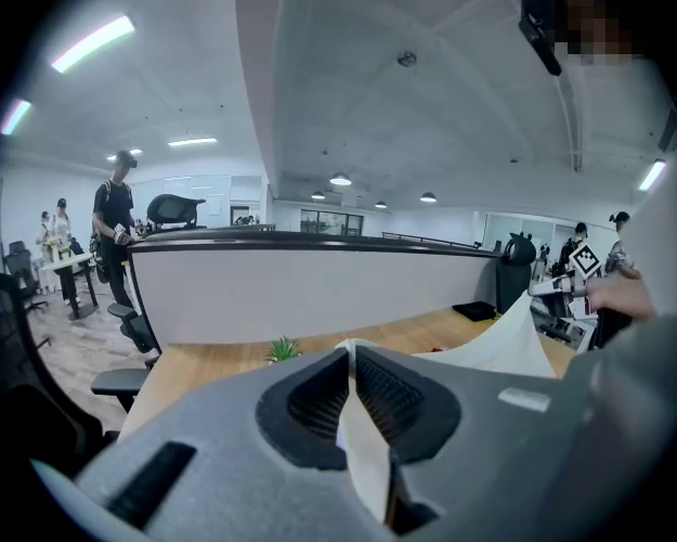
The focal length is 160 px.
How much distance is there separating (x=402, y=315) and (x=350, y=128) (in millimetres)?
4449

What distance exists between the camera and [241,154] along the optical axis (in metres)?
3.624

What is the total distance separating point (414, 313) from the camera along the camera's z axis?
556 millimetres

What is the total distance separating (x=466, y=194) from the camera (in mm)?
4273

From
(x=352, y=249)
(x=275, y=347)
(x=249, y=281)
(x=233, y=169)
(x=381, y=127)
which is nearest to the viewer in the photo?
(x=275, y=347)

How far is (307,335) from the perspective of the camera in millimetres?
426

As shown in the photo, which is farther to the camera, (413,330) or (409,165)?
(409,165)

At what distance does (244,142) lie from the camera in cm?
350.5

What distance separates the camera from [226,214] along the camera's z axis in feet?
13.182

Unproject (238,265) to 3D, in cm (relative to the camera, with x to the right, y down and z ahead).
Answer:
(-21.1, -1.2, 32.0)

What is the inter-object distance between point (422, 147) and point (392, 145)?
2.740 feet

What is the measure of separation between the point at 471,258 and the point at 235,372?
3.016 ft

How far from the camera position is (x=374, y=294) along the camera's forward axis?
46.3 cm

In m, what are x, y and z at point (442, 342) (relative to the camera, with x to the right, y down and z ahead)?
(0.306, 0.213, 0.413)

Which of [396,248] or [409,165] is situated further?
[409,165]

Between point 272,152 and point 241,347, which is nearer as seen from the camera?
point 241,347

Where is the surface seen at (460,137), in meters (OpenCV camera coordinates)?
(2.801, -3.116, 2.557)

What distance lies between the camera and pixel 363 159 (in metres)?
4.775

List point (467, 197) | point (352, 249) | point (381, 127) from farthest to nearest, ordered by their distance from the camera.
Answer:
point (467, 197), point (381, 127), point (352, 249)

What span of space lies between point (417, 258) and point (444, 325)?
0.263 metres

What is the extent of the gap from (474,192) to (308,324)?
20.712ft

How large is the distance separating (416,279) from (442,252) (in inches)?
5.88

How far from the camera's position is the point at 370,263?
42.9cm
